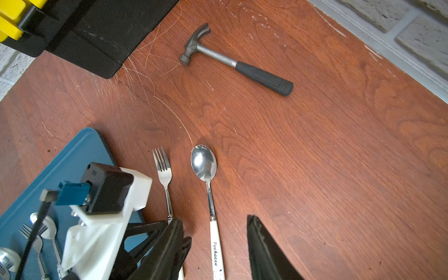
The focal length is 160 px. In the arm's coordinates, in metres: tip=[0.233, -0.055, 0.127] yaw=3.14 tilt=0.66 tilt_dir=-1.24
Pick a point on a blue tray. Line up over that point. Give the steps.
Blue tray: pixel (86, 149)
Spot straight below the gripper: (241, 193)
Error right in the picture ≈ -0.288 m
Error up in the picture ≈ 0.061 m
Picture right, in the arm's axes = (cos(yaw), sin(yaw)) = (cos(3.14), sin(3.14)) = (-1.000, 0.002)
Picture up, in the arm's axes = (-sin(yaw), cos(yaw)) = (-0.002, -1.000)
Move = error right * picture right + error up * picture up = -0.288 * (-1.000, 0.002) + 0.061 * (-0.002, -1.000) = (0.288, -0.062) m
Goal = tip + move = (0.233, -0.055) + (0.288, -0.062) = (0.521, -0.117) m
Distance to move = sqrt(0.288^2 + (-0.062)^2) = 0.295 m
Lined up to begin with (within 0.02 m)? 0.295 >= 0.02, so no
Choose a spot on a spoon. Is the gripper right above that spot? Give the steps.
Spoon: pixel (203, 156)
Spot straight below the gripper: (241, 193)
Error right in the picture ≈ -0.049 m
Error up in the picture ≈ 0.045 m
Picture right, in the arm's axes = (cos(yaw), sin(yaw)) = (cos(3.14), sin(3.14)) = (-1.000, 0.002)
Picture up, in the arm's axes = (-sin(yaw), cos(yaw)) = (-0.002, -1.000)
Move = error right * picture right + error up * picture up = -0.049 * (-1.000, 0.002) + 0.045 * (-0.002, -1.000) = (0.049, -0.045) m
Goal = tip + move = (0.233, -0.055) + (0.049, -0.045) = (0.282, -0.100) m
Distance to move = sqrt(0.049^2 + (-0.045)^2) = 0.067 m
Lined up (within 0.02 m)? 0.067 >= 0.02, so no
